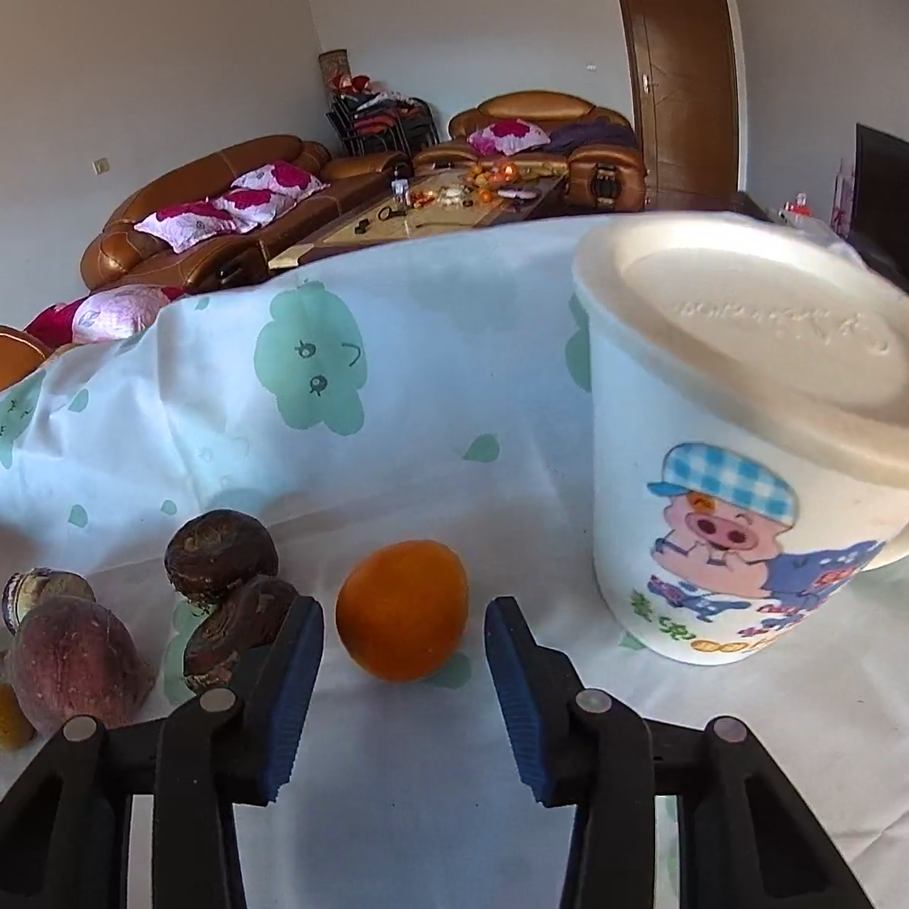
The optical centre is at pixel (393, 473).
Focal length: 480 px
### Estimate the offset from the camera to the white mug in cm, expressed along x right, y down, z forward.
4.9, -0.9, 4.5

